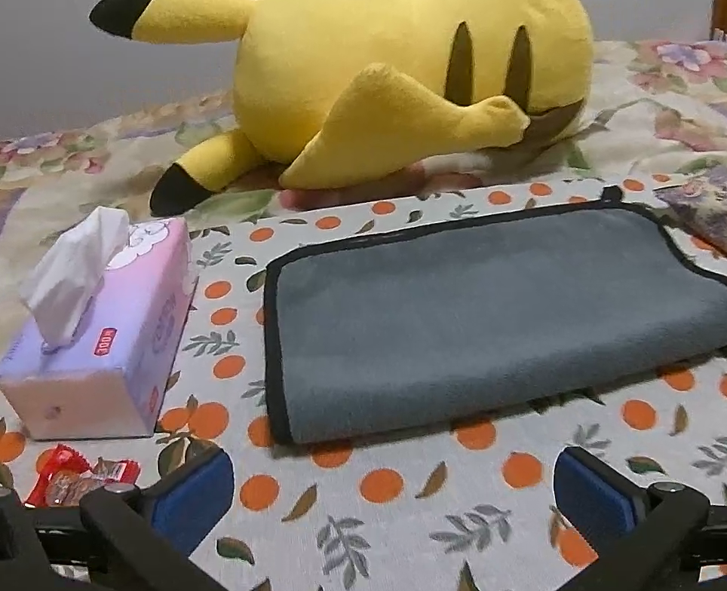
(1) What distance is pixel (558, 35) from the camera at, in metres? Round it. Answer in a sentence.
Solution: The depth of pixel (558, 35) is 0.50 m.
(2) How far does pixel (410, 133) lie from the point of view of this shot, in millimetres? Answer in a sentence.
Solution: In this image, the depth of pixel (410, 133) is roughly 471 mm.
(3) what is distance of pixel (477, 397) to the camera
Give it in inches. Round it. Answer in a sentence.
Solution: From the lens, pixel (477, 397) is about 11 in away.
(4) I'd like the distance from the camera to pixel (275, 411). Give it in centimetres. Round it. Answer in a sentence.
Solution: Looking through the camera, pixel (275, 411) is about 28 cm away.
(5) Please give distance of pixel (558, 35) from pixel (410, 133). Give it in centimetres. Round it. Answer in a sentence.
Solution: The actual distance between pixel (558, 35) and pixel (410, 133) is close to 20 cm.
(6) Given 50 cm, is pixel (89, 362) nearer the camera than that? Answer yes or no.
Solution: yes
